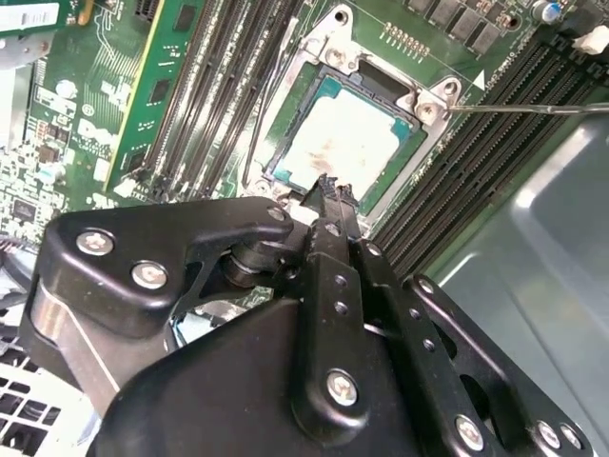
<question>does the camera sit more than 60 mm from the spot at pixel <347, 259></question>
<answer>Yes.</answer>
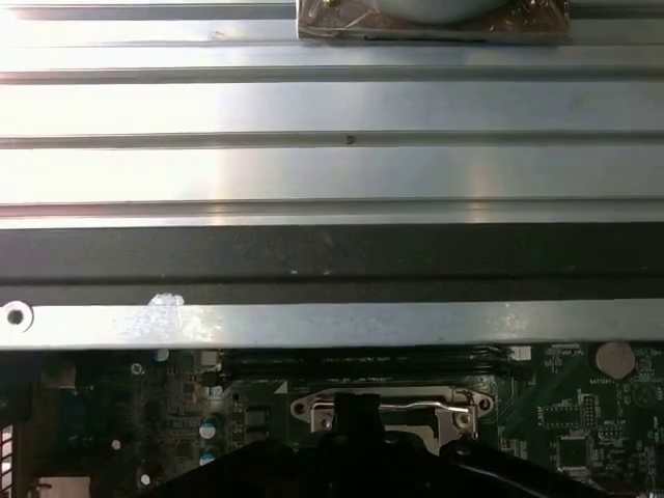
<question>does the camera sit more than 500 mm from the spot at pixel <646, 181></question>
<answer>No.</answer>
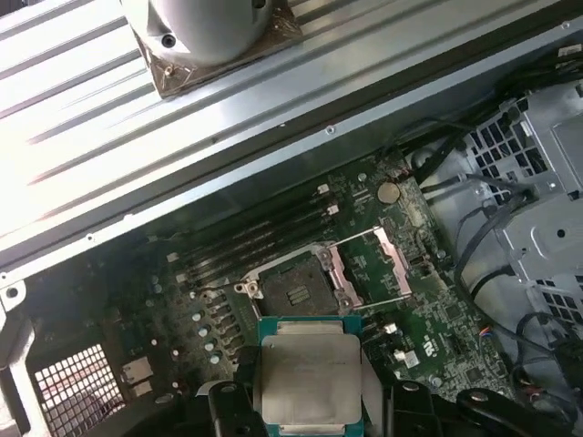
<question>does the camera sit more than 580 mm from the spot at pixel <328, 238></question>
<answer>No.</answer>
